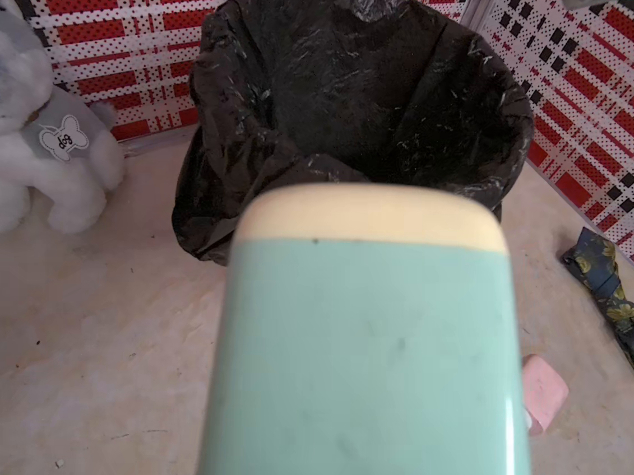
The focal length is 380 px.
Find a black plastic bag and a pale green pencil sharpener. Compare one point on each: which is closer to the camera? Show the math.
Black plastic bag: at (345, 85), depth ≈ 38.4 cm
Pale green pencil sharpener: at (363, 470), depth ≈ 5.4 cm
Compare the depths: 5.4 < 38.4
Closer to the camera: pale green pencil sharpener
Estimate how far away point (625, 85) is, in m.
0.64
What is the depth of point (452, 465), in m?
0.06
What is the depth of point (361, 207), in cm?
6.7
